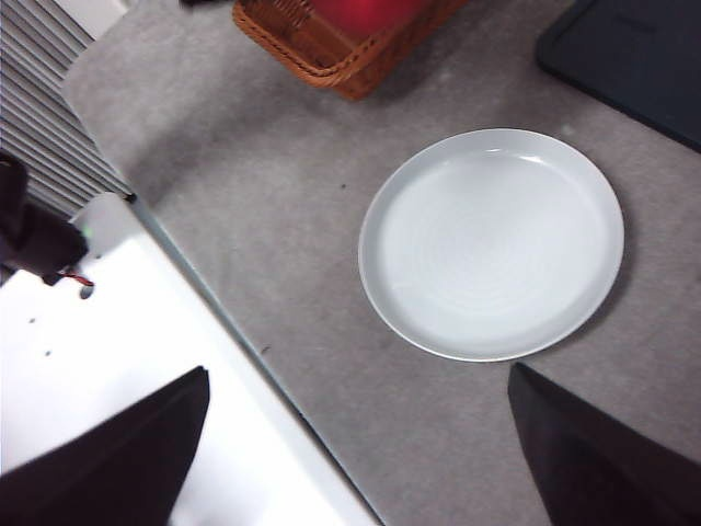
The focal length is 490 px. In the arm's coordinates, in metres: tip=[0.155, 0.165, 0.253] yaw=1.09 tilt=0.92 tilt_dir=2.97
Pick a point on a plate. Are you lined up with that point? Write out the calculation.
Plate: pixel (490, 251)
Going straight down, the gripper lands at: (493, 470)
Error right in the picture ~ 0.017 m
Error up in the picture ~ 0.149 m
Picture right, in the arm's axes = (cos(yaw), sin(yaw)) = (cos(1.09), sin(1.09)) = (0.462, 0.887)
Picture up, in the arm's axes = (-sin(yaw), cos(yaw)) = (-0.887, 0.462)
Move = error right * picture right + error up * picture up = 0.017 * (0.462, 0.887) + 0.149 * (-0.887, 0.462) = (-0.124, 0.084) m
Target = tip + move = (0.155, 0.165) + (-0.124, 0.084) = (0.031, 0.249) m
Distance to move = sqrt((-0.124)**2 + 0.084**2) = 0.150 m
Lined up (within 0.02 m)? 0.150 >= 0.02, so no
